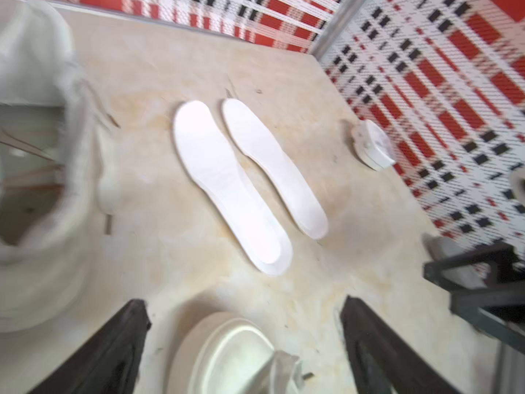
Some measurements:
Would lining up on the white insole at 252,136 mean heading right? Yes
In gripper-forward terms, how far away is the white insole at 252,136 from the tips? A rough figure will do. 31 cm
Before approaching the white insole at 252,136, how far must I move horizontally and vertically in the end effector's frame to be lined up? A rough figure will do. Right by 2 cm, down by 4 cm
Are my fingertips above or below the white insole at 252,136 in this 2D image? Below
